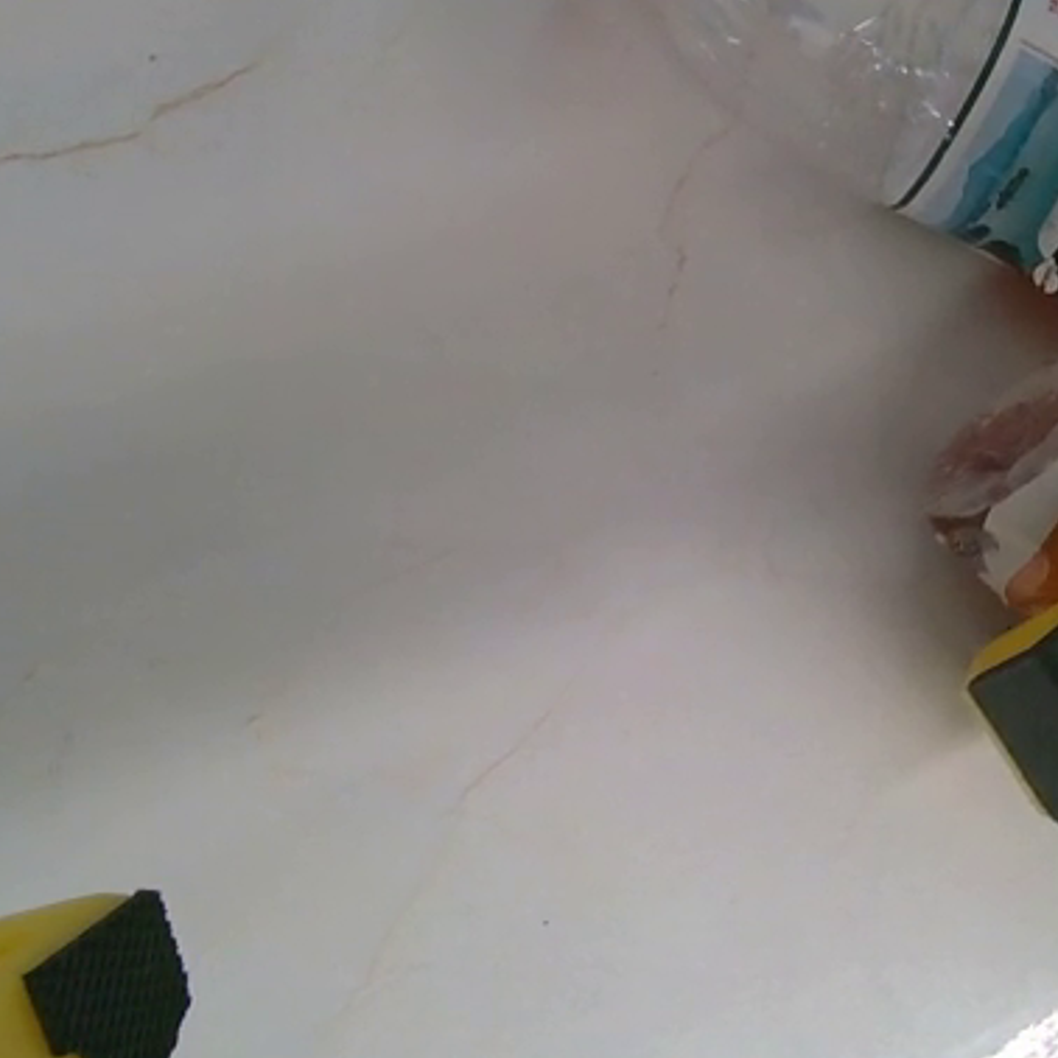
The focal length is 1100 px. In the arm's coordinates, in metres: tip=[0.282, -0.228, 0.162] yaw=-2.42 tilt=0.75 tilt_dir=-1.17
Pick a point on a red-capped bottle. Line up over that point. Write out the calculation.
Red-capped bottle: at (877, 37)
Spot straight below the gripper: (517, 880)
Offset right in the image ≈ 0.070 m
Offset up in the image ≈ 0.184 m
Image right, in the arm's axes = (cos(yaw), sin(yaw)) = (cos(-2.42), sin(-2.42)) = (-0.751, -0.661)
Image up, in the arm's axes = (-sin(yaw), cos(yaw)) = (0.661, -0.751)
Move = offset right × image right + offset up × image up = 0.070 × (-0.751, -0.661) + 0.184 × (0.661, -0.751) = (0.069, -0.184) m
Target = tip + move = (0.282, -0.228) + (0.069, -0.184) = (0.351, -0.412) m
Length of the move = √(0.069² + (-0.184)²) = 0.197 m
Lined up before the move (within 0.02 m)? 0.197 ≥ 0.02, so no
